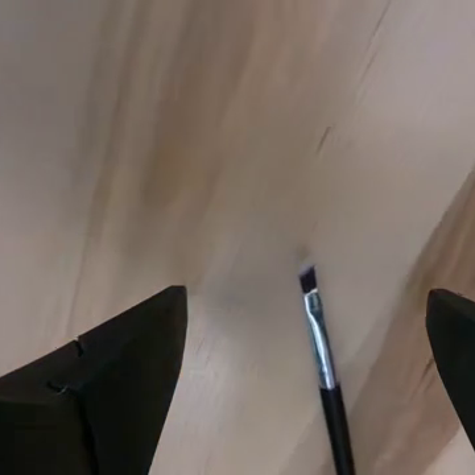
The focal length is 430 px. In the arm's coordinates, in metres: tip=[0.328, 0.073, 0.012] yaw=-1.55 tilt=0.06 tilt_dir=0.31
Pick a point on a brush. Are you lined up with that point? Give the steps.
Brush: at (323, 376)
Spot straight below the gripper: (309, 308)
Offset right in the picture: about 0.006 m
Offset up in the picture: about -0.023 m
Picture right, in the arm's axes = (cos(yaw), sin(yaw)) = (cos(-1.55), sin(-1.55)) = (0.021, -1.000)
Picture up, in the arm's axes = (-sin(yaw), cos(yaw)) = (1.000, 0.021)
Move = offset right * picture right + offset up * picture up = 0.006 * (0.021, -1.000) + (-0.023) * (1.000, 0.021) = (-0.023, -0.006) m
Goal = tip + move = (0.328, 0.073) + (-0.023, -0.006) = (0.305, 0.067) m
Distance to move = sqrt((-0.023)^2 + (-0.006)^2) = 0.024 m
Lined up (within 0.02 m)? 0.024 >= 0.02, so no
